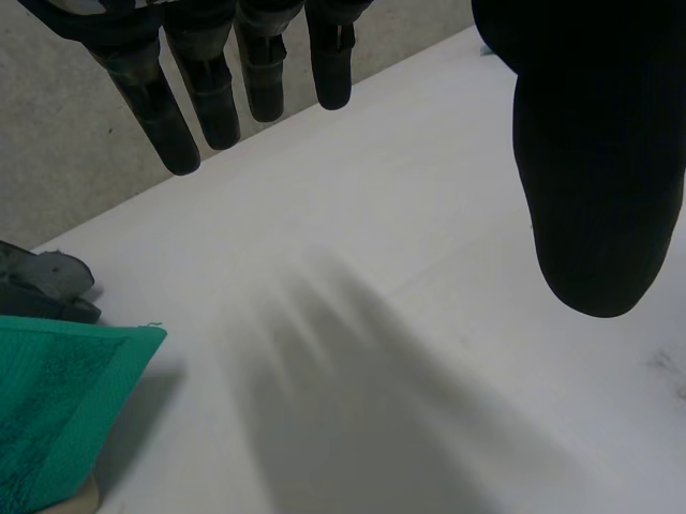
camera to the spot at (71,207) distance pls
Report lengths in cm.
63.8 cm

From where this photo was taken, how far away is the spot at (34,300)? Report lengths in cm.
23.9 cm

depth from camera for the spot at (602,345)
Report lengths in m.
0.178 m

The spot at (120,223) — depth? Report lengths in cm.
56.9 cm

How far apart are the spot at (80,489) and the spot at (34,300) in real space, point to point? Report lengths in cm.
11.1 cm

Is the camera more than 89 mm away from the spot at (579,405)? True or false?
true

